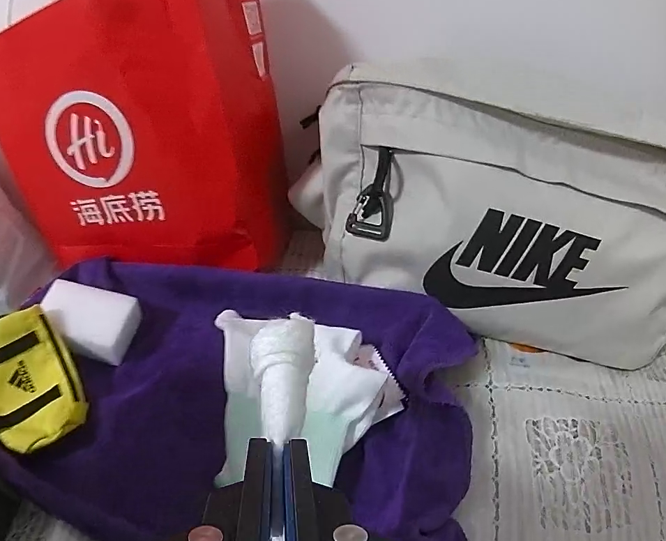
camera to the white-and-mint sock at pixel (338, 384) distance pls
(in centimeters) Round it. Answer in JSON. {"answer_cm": 23}
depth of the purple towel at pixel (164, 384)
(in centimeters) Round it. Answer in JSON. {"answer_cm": 28}
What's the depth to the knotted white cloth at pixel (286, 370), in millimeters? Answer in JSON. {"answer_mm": 135}
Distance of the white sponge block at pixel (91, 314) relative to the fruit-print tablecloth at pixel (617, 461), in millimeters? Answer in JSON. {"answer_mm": 393}
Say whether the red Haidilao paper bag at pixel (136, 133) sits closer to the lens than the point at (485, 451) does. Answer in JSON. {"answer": false}
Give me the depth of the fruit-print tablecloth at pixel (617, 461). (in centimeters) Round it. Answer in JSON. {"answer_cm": 22}
